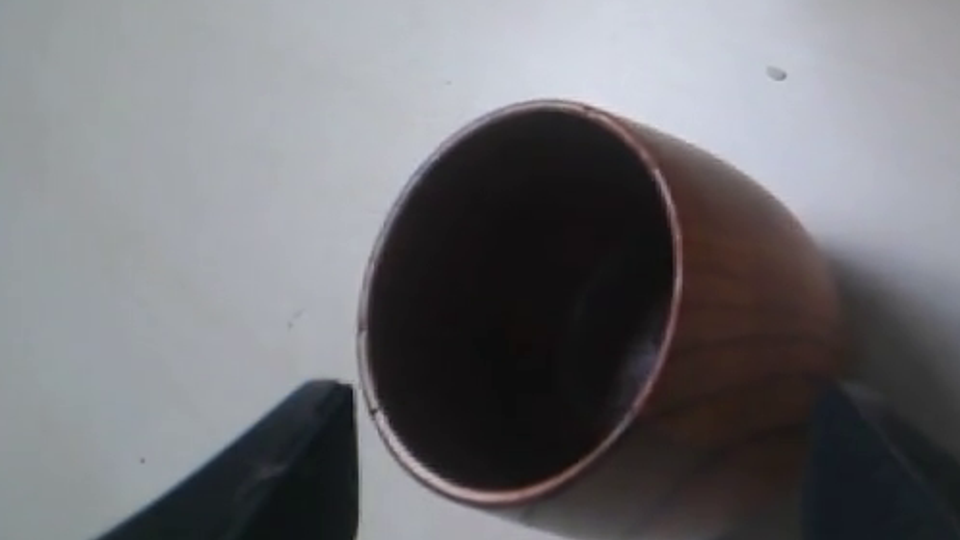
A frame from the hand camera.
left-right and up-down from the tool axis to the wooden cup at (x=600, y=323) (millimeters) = right: 4, then down: 31
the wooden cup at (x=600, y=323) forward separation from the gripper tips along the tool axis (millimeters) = 90
